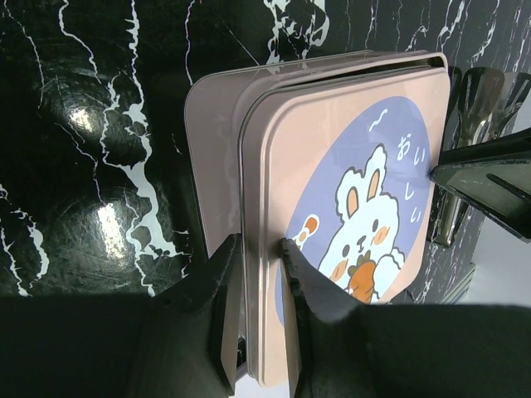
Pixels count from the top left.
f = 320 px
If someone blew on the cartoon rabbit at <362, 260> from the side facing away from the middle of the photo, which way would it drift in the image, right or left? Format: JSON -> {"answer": "left"}
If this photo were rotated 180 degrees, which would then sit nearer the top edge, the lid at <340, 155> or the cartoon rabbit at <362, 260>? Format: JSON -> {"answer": "the cartoon rabbit"}
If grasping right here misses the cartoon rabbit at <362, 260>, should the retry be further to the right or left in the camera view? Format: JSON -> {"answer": "right"}
